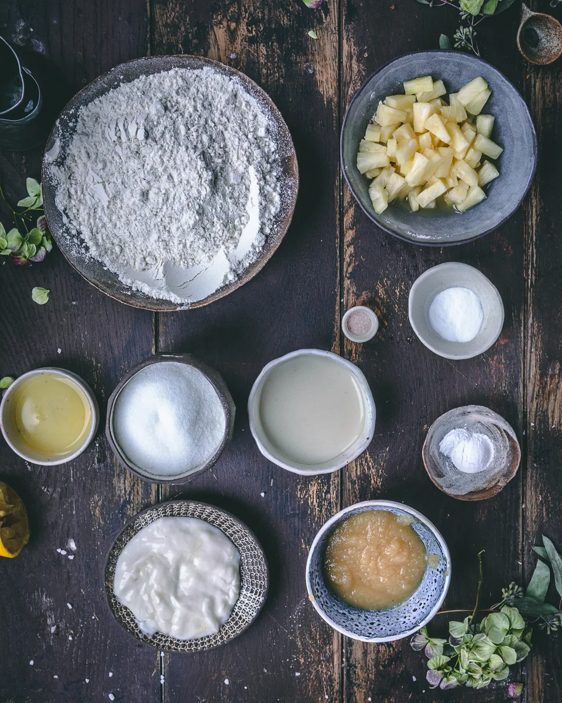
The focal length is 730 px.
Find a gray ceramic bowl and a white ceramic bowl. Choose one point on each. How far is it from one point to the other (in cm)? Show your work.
Gray ceramic bowl: pixel (503, 133), depth ≈ 64.5 cm
White ceramic bowl: pixel (394, 614), depth ≈ 66.7 cm
Offset across the image ≈ 44.5 cm
Depth offset = 66.7 − 64.5 = 2.2 cm
Straight-line distance = √(offset across the image² + depth offset²) = √(44.5² + 2.2²) = 44.6 cm
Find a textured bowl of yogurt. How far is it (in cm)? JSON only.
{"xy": [185, 576], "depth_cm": 67.4}
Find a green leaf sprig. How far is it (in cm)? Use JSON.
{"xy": [475, 647], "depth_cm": 65.8}
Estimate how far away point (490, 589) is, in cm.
69.6
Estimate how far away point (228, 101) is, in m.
0.635
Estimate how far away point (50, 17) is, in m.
0.675
